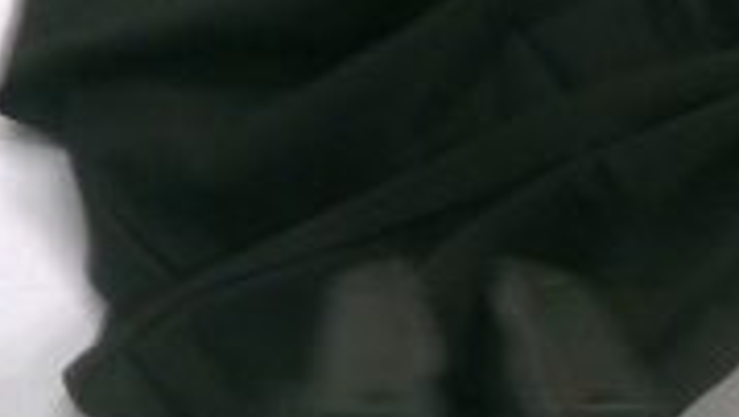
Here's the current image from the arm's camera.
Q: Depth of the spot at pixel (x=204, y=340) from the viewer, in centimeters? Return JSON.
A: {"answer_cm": 15.6}
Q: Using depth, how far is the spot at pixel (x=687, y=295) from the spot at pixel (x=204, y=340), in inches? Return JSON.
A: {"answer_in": 3.7}
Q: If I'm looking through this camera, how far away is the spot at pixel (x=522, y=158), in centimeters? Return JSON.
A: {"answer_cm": 18.1}
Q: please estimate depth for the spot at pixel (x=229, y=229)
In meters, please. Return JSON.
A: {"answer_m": 0.180}
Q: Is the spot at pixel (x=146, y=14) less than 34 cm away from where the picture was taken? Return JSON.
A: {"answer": true}
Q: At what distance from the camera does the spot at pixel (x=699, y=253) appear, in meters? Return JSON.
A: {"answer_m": 0.181}
